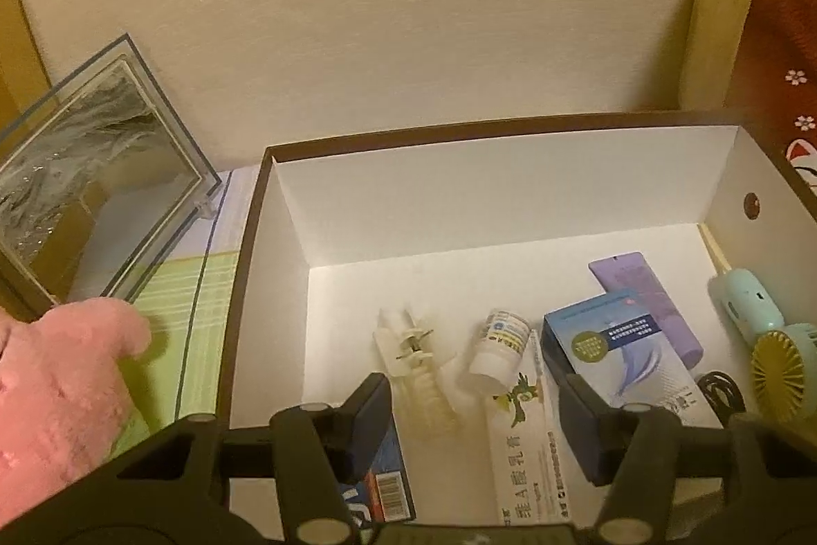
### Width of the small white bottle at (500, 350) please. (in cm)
Approximately 2.8 cm

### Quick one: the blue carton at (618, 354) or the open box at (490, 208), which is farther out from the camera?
The open box

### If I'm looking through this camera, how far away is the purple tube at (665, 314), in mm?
Approximately 331 mm

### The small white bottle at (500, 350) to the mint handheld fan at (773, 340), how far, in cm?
Approximately 17.6 cm

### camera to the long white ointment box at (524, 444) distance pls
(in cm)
Approximately 27.4 cm

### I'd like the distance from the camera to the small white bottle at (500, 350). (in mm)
Approximately 290 mm

